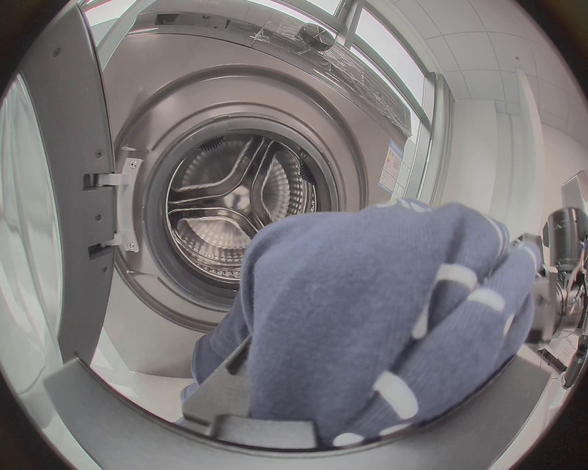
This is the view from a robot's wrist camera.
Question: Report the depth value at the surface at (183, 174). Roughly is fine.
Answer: 40 centimetres

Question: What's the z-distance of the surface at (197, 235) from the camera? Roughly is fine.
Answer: 47 centimetres

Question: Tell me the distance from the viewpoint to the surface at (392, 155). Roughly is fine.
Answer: 30 centimetres

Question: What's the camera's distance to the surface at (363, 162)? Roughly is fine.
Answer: 27 centimetres

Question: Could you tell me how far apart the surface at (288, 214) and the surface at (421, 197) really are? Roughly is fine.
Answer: 188 centimetres

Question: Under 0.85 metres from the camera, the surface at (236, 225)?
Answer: yep

